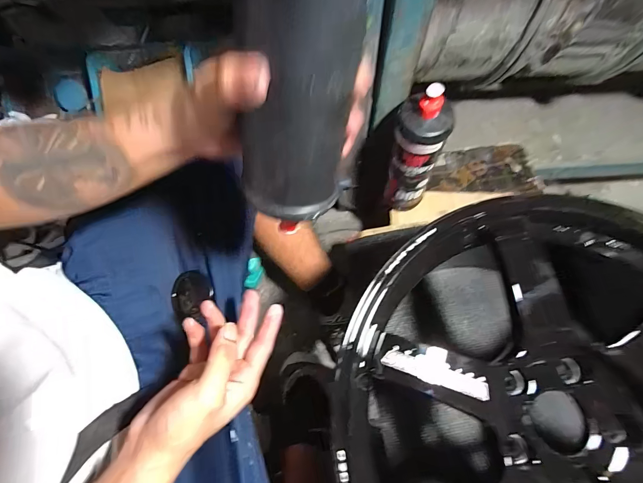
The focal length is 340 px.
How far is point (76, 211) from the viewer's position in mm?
330

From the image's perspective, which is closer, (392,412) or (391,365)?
(391,365)

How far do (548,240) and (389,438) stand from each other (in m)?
0.38

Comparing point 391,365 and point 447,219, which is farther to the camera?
point 447,219

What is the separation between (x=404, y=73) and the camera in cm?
45.7

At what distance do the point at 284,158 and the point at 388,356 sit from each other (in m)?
0.23

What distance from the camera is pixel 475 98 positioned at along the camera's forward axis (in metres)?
0.96

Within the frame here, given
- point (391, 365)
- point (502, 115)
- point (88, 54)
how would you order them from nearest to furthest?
point (391, 365)
point (88, 54)
point (502, 115)

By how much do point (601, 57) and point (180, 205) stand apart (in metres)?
0.88

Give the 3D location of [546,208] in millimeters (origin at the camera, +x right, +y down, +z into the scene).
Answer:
(265, -38, 394)

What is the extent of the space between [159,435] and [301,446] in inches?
13.88

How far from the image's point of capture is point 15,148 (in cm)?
29.1

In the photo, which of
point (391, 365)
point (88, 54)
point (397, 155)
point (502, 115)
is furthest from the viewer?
point (502, 115)

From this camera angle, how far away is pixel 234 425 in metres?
0.38

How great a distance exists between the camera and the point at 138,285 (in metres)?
0.44

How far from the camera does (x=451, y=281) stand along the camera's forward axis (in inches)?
23.89

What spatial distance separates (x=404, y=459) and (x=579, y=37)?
0.81 m

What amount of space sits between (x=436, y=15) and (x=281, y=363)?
27.89 inches

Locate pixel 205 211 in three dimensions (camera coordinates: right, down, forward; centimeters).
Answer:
(-23.6, -6.0, 67.9)

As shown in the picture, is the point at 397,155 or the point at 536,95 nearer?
the point at 397,155

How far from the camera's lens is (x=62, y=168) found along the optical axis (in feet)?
0.97

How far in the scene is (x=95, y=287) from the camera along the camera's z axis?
0.43 metres

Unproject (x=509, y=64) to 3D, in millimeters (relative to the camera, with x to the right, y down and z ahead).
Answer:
(360, -339, 642)
